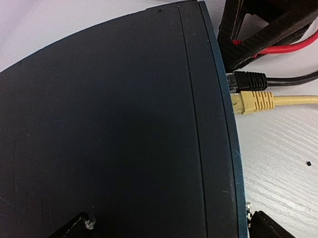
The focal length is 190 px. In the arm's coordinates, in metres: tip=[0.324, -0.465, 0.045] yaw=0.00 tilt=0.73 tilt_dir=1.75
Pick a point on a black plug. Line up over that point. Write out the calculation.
Black plug: at (250, 81)
Spot straight below the gripper: (171, 226)
Gap right in the image ≈ 0.054 m
Gap up in the image ≈ 0.091 m
Image right, in the arm's axes = (cos(yaw), sin(yaw)) = (cos(0.00), sin(0.00)) = (1.000, 0.000)
Image up, in the arm's axes = (-sin(yaw), cos(yaw)) = (0.000, 1.000)
Move = gap right × image right + gap up × image up = 0.054 × (1.000, 0.000) + 0.091 × (0.000, 1.000) = (0.054, 0.091) m
Goal = tip + move = (0.324, -0.465) + (0.054, 0.091) = (0.378, -0.374) m
Distance to move = √(0.054² + 0.091²) = 0.106 m
Lined up before moving (within 0.02 m)? 0.106 ≥ 0.02, so no
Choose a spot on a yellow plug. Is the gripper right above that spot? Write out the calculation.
Yellow plug: at (255, 102)
Spot straight below the gripper: (171, 226)
Gap right in the image ≈ 0.056 m
Gap up in the image ≈ 0.076 m
Image right, in the arm's axes = (cos(yaw), sin(yaw)) = (cos(0.00), sin(0.00)) = (1.000, 0.000)
Image up, in the arm's axes = (-sin(yaw), cos(yaw)) = (0.000, 1.000)
Move = gap right × image right + gap up × image up = 0.056 × (1.000, 0.000) + 0.076 × (0.000, 1.000) = (0.056, 0.076) m
Goal = tip + move = (0.324, -0.465) + (0.056, 0.076) = (0.380, -0.389) m
Distance to move = √(0.056² + 0.076²) = 0.094 m
Lined up (within 0.02 m)? 0.094 ≥ 0.02, so no
